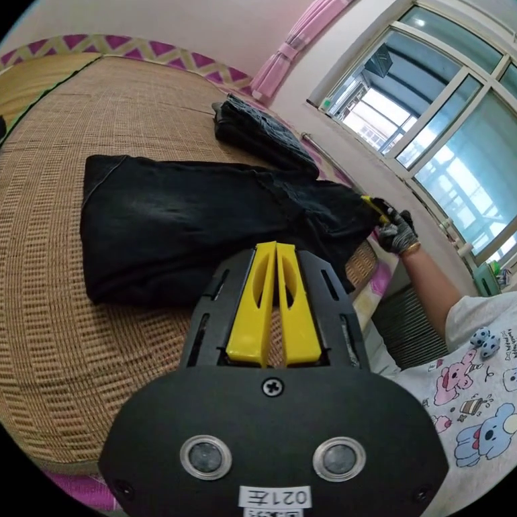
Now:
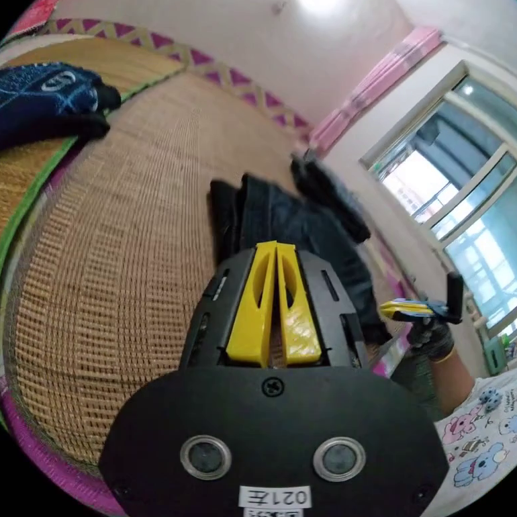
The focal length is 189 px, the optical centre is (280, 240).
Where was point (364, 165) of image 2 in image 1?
[313, 104]
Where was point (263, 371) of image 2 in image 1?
on the gripper
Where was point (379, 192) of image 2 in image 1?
[333, 129]
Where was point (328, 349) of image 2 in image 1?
on the gripper
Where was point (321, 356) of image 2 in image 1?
on the gripper
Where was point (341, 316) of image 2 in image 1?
on the gripper
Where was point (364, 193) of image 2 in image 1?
[316, 133]
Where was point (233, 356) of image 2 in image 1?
on the gripper
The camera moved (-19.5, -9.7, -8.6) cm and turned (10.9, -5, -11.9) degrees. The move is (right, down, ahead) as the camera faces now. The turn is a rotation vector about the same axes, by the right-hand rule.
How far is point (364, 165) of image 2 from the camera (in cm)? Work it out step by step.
Same point in image 1: (313, 104)
Lens distortion: too large to triangulate
Depth ≈ 168.0 cm
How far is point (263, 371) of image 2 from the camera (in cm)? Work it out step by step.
Same point in image 1: it moves with the camera, so can't triangulate
Depth ≈ 5.0 cm
